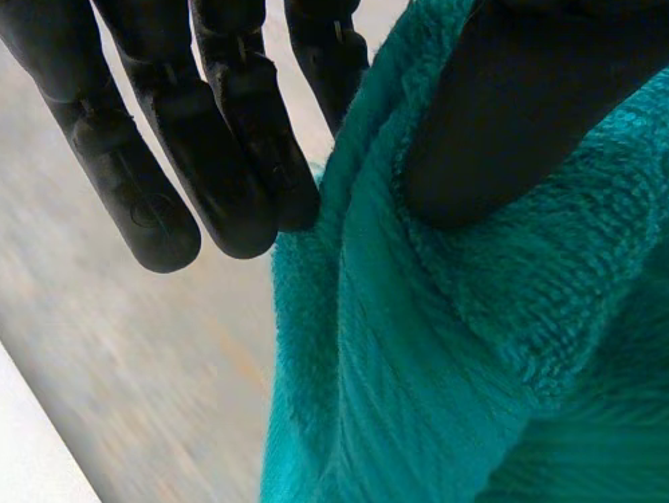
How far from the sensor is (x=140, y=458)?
0.59 m

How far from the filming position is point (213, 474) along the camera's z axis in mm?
557

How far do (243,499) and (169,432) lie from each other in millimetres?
115

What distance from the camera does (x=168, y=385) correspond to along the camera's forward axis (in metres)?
0.60

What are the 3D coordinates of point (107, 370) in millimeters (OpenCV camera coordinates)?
(-279, 147, 628)

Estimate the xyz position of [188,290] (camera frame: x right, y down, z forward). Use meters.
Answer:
(-0.176, 0.047, 0.624)

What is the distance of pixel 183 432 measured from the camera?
579 mm

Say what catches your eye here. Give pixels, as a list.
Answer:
- towel [477, 381]

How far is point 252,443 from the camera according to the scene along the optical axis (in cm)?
56.1

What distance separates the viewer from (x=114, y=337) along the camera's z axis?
637 mm

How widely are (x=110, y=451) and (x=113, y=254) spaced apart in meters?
0.24

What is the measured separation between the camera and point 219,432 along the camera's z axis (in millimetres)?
568

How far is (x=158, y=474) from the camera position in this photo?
57.9 centimetres
